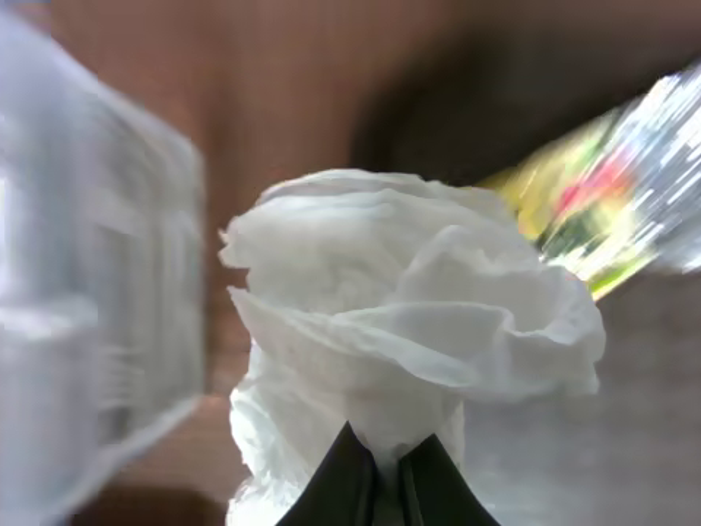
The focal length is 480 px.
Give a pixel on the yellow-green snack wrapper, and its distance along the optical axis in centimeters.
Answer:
[641,161], 15.2 centimeters

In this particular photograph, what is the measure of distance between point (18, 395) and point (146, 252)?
79mm

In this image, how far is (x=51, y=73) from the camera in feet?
0.644

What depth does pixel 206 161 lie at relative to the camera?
18.9 centimetres

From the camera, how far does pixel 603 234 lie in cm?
15.4

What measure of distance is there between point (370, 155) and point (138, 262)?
0.328ft

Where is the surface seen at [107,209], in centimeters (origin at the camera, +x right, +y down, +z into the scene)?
(-9.6, -2.1, 19.3)

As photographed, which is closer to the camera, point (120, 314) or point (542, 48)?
point (542, 48)

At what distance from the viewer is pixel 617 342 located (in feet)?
0.544

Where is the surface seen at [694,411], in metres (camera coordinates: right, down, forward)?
(0.124, 0.054, 0.162)

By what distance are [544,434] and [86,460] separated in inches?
7.02

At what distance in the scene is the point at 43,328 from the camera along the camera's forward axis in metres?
0.196

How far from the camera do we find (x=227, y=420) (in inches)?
7.39

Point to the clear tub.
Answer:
[43,292]

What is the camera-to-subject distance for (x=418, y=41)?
0.178m

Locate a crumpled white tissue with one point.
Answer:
(406, 322)

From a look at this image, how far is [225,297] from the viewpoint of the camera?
18.7cm

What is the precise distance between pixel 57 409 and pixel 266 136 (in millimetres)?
137

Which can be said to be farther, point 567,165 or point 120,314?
point 120,314

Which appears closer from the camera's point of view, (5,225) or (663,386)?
(663,386)
